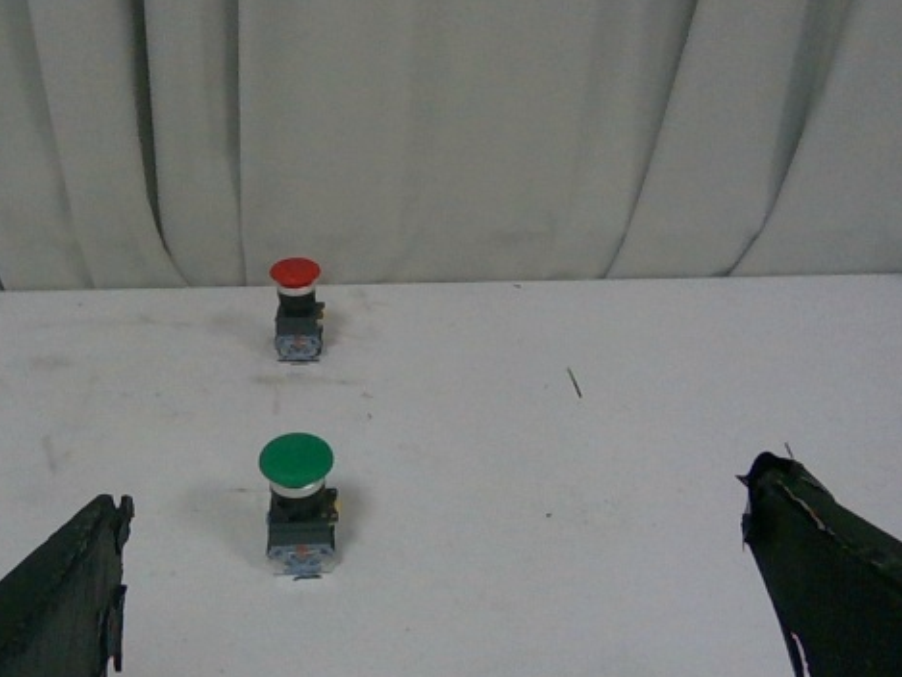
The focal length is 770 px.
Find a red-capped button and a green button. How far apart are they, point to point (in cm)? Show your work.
Red-capped button: at (293, 274), depth: about 57.6 cm
Green button: at (297, 460), depth: about 39.4 cm
Difference in the image plane: about 10.9 cm
Depth difference = 57.6 - 39.4 = 18.2 cm
Straight-line distance = sqrt(difference in the image plane^2 + depth difference^2) = sqrt(10.9^2 + 18.2^2) = 21.2 cm
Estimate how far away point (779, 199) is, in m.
0.66
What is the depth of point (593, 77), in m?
0.60
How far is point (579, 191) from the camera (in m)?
0.66
